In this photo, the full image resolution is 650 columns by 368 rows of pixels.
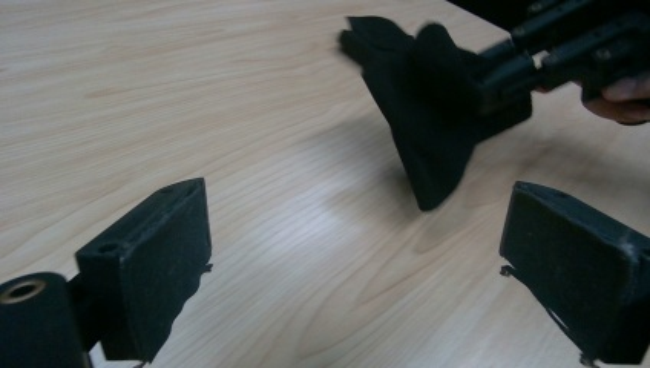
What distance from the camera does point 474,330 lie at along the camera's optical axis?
0.550 ft

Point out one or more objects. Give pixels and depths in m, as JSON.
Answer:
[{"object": "held cloth", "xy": [428, 121], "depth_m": 0.193}]

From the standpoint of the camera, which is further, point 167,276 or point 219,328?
point 219,328

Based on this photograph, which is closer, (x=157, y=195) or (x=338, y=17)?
(x=157, y=195)

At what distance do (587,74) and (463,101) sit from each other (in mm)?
63

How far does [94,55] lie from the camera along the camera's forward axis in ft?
0.880

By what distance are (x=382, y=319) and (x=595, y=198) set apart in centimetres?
21.5

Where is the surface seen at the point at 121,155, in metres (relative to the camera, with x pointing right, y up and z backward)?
(-0.125, 0.018, -0.203)

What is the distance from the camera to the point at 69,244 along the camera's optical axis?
16.0 centimetres

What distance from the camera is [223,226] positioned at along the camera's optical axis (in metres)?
0.183

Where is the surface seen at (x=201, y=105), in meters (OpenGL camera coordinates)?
(-0.093, 0.060, -0.250)

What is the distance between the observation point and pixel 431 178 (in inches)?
7.48

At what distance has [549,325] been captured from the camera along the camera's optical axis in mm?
177

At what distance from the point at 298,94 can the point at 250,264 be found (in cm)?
16.2

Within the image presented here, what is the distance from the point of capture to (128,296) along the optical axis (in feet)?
0.200

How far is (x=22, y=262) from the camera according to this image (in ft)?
0.496

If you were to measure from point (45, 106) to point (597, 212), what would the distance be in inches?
11.54
